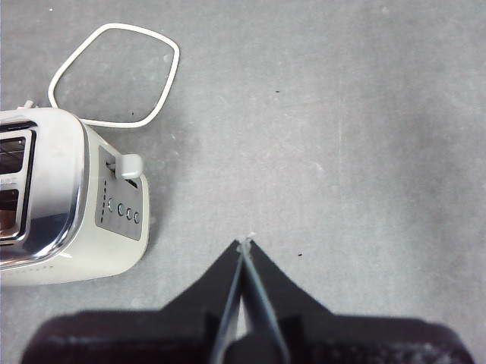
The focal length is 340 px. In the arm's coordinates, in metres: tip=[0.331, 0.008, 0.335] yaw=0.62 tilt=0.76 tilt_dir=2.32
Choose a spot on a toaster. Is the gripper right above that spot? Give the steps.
Toaster: pixel (69, 205)
Going straight down, the gripper lands at: (277, 295)
Gap right in the image ≈ -0.173 m
Gap up in the image ≈ 0.064 m
Image right, in the arm's axes = (cos(yaw), sin(yaw)) = (cos(0.62), sin(0.62)) = (0.814, 0.581)
Image up, in the arm's axes = (-sin(yaw), cos(yaw)) = (-0.581, 0.814)
Move = gap right × image right + gap up × image up = -0.173 × (0.814, 0.581) + 0.064 × (-0.581, 0.814) = (-0.178, -0.048) m
New position = tip + move = (0.331, 0.008) + (-0.178, -0.048) = (0.153, -0.040) m
Distance to move = √((-0.178)² + (-0.048)²) = 0.184 m
Lined up (within 0.02 m)? 0.184 ≥ 0.02, so no
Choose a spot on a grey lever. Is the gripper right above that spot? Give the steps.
Grey lever: pixel (127, 164)
Going straight down, the gripper lands at: (277, 295)
Gap right in the image ≈ -0.147 m
Gap up in the image ≈ 0.120 m
Image right, in the arm's axes = (cos(yaw), sin(yaw)) = (cos(0.62), sin(0.62)) = (0.814, 0.581)
Image up, in the arm's axes = (-sin(yaw), cos(yaw)) = (-0.581, 0.814)
Move = gap right × image right + gap up × image up = -0.147 × (0.814, 0.581) + 0.120 × (-0.581, 0.814) = (-0.189, 0.012) m
New position = tip + move = (0.331, 0.008) + (-0.189, 0.012) = (0.142, 0.020) m
Distance to move = √((-0.189)² + 0.012²) = 0.189 m
Lined up (within 0.02 m)? 0.189 ≥ 0.02, so no
